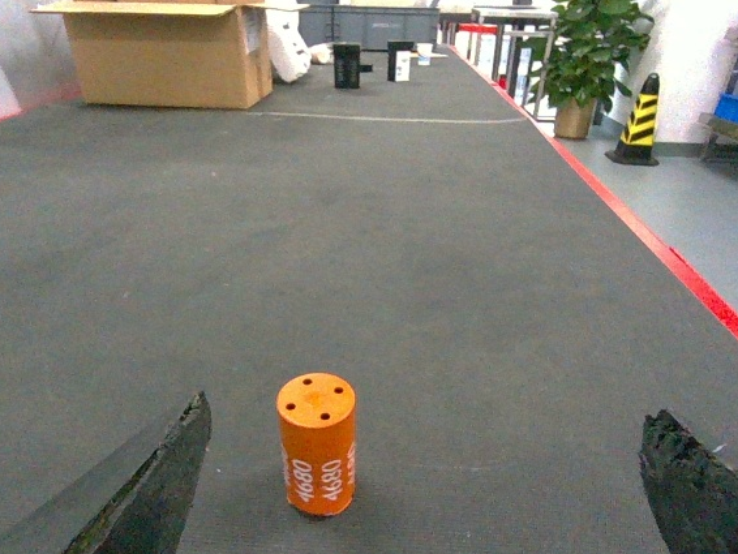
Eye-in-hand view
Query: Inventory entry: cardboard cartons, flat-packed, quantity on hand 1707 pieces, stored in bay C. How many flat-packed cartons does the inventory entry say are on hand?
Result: The entry lists 1707 pieces on hand.
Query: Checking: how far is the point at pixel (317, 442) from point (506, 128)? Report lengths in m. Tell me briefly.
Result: Just about 1.148 meters.
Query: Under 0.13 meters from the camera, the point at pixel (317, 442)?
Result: nope
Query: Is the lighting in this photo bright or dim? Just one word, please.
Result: Bright
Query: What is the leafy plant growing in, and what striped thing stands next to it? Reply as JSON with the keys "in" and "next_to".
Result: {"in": "tan pot", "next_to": "yellow and black striped post"}
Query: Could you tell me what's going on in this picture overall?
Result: An orange cylinder marked 4680 stands on a wide dark grey surface, with the dark tips of a gripper showing at the bottom corners. Farther back are an open cardboard box, a few black and white containers, a leafy potted plant and a yellow and black striped post. The place looks like an indoor workspace, with a red line along the edge of the grey surface.
